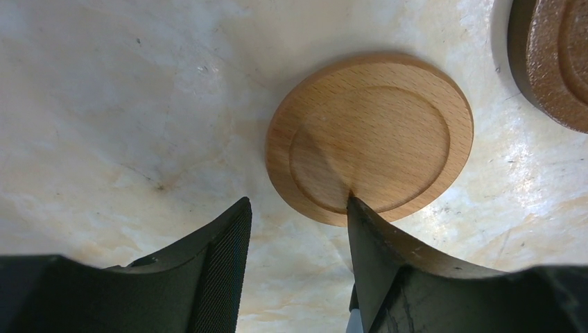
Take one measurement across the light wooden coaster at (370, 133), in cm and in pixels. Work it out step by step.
Physical size: about 8.8 cm
Edge pixels: (266, 148), (472, 129)
Apparent size = sqrt((472 - 266)^2 + (148 - 129)^2) = 207 px
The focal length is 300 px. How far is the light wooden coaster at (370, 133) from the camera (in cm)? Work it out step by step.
Depth = focal length * physical size / apparent size = 300 * 8.8 / 207 = 12.8 cm
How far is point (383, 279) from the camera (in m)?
0.088
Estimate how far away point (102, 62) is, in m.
0.112
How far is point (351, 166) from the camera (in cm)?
13.9
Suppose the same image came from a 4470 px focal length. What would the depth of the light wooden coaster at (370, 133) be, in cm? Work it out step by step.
Depth = focal length * physical size / apparent size = 4470 * 8.8 / 207 = 190.0 cm
